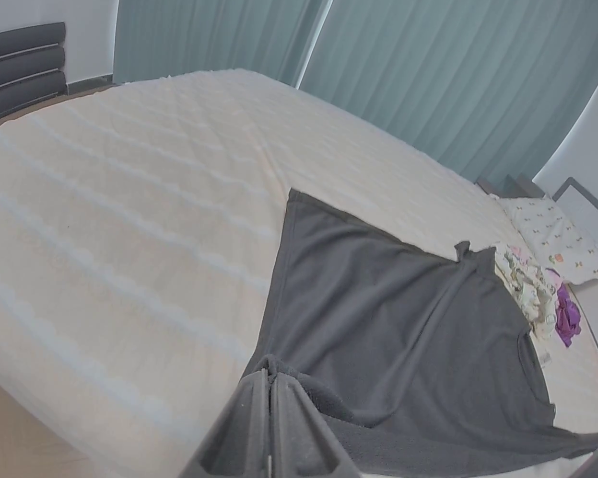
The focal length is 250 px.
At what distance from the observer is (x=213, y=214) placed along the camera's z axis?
1.004 ft

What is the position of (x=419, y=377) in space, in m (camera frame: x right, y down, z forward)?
(0.140, 0.153, 0.245)

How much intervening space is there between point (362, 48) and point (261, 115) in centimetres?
111.0

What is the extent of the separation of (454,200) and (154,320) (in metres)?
1.00

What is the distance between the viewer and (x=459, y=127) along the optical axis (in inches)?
55.98

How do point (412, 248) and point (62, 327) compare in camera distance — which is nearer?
point (62, 327)

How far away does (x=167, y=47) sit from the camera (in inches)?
55.28

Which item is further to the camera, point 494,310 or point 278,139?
point 278,139

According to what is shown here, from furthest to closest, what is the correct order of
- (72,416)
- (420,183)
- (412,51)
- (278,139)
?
(412,51) > (420,183) > (278,139) > (72,416)

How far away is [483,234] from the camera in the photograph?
0.73 metres

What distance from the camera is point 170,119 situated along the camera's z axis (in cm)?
46.0

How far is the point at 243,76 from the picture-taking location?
3.331ft

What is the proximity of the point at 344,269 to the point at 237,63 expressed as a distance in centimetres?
172.7

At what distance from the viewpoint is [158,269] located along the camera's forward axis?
22.1cm

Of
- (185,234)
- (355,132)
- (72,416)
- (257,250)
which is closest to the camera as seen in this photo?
(72,416)

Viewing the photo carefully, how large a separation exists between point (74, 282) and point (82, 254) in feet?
0.11

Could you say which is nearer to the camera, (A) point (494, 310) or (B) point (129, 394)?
(B) point (129, 394)

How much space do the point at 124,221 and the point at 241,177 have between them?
7.77 inches

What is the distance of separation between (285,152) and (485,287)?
524 millimetres

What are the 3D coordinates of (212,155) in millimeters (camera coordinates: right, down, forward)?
(-148, -148, 407)

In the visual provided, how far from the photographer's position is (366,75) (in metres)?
1.36

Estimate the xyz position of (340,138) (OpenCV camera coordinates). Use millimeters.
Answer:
(139, -327, 780)

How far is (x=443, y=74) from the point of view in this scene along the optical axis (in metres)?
1.25
